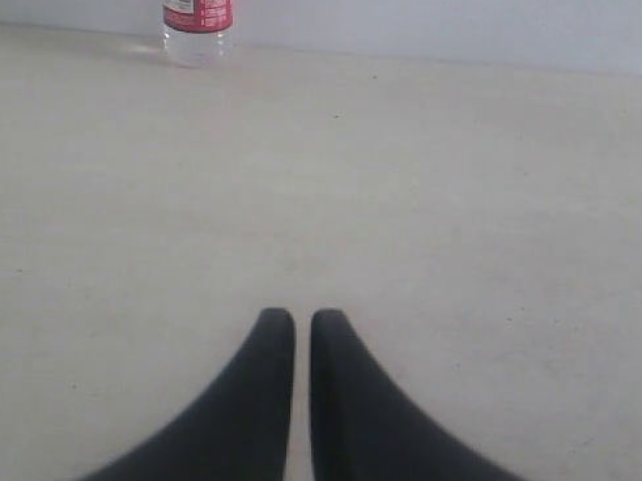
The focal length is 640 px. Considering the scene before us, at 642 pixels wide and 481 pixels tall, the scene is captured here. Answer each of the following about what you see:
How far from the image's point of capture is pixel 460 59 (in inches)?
26.68

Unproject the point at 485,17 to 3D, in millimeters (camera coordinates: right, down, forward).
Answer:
(167, -226, 645)

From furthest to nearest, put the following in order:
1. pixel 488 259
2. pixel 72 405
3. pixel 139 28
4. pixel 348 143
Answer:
pixel 139 28 → pixel 348 143 → pixel 488 259 → pixel 72 405

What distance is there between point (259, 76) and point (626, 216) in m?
0.344

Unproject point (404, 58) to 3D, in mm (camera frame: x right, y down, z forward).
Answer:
(89, -194, 677)

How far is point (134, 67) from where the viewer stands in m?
0.605

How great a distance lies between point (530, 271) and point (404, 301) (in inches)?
3.61

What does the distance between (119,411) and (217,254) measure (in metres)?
0.122

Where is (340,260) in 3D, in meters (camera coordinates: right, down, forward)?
(0.012, 0.013, 0.408)

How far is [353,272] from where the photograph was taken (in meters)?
0.400

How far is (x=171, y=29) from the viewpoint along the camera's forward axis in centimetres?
59.1

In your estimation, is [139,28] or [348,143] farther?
[139,28]

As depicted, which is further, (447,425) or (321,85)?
(321,85)

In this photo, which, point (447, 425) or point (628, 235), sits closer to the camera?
point (447, 425)

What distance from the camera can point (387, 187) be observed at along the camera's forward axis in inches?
18.84

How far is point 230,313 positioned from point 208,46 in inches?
13.09

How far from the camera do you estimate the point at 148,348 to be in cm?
33.9

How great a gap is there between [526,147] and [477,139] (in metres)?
0.040

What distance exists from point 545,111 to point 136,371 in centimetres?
45.1

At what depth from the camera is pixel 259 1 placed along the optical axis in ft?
2.084

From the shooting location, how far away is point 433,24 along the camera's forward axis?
650 millimetres

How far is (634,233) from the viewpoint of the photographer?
45.7 cm

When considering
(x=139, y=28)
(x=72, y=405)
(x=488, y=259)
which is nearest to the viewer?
(x=72, y=405)
